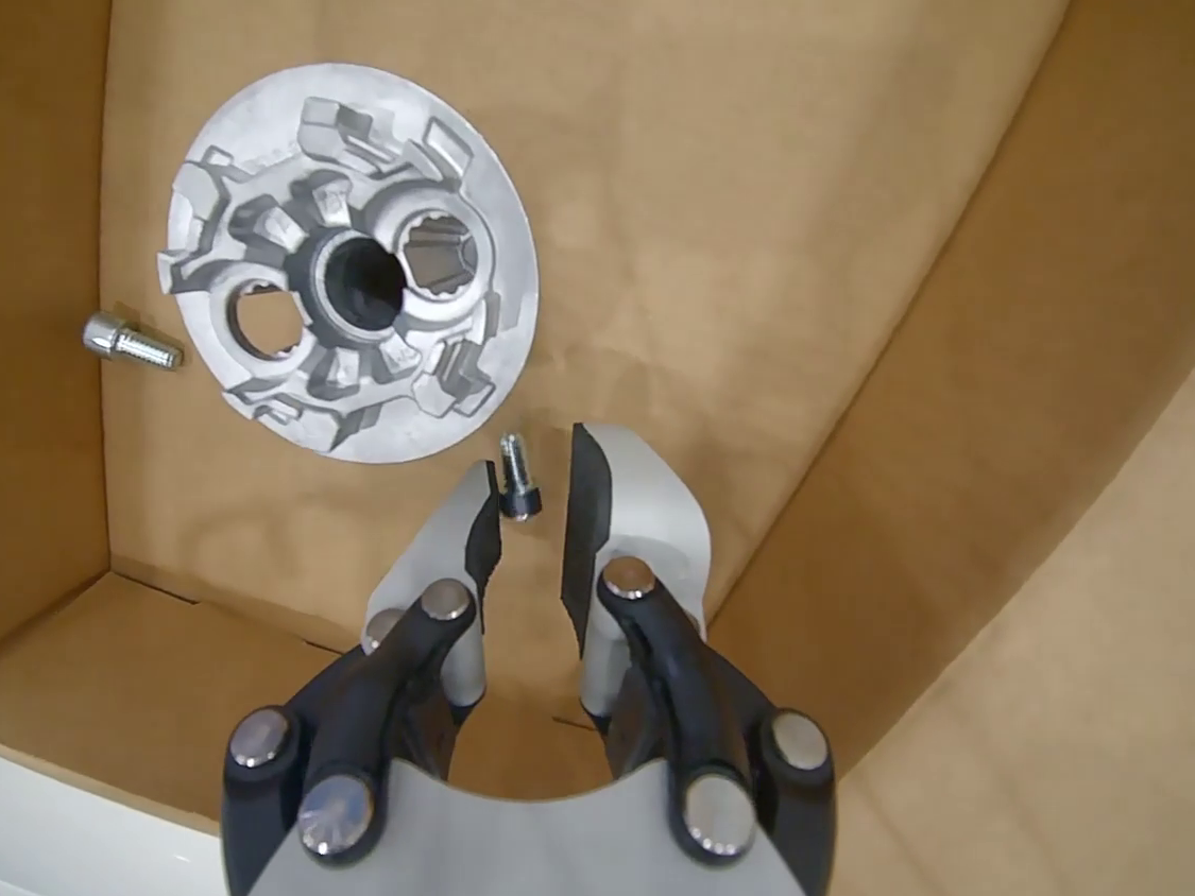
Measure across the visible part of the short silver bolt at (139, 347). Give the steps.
Actual span ≈ 2.7 cm
Opposite edges: (84, 328), (182, 362)
Span in the image = √((182 − 84)² + (362 − 328)²) = 104 px
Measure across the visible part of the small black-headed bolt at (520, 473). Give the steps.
Actual span ≈ 2.0 cm
Opposite edges: (520, 434), (521, 522)
Span in the image = √((521 − 520)² + (522 − 434)²) = 88 px
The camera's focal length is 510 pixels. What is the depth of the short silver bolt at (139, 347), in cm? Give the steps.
Depth = focal length × actual span / span in the image = 510 × 2.7 / 104 = 13.2 cm
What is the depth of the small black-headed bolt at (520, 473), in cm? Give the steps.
Depth = focal length × actual span / span in the image = 510 × 2.0 / 88 = 11.6 cm
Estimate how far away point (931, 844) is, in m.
0.099
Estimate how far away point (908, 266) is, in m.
0.122
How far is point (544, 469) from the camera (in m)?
0.151
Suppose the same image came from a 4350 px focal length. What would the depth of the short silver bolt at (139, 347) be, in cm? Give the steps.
Depth = focal length × actual span / span in the image = 4350 × 2.7 / 104 = 112.9 cm
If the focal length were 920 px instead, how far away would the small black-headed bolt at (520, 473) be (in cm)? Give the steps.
Depth = focal length × actual span / span in the image = 920 × 2.0 / 88 = 20.9 cm
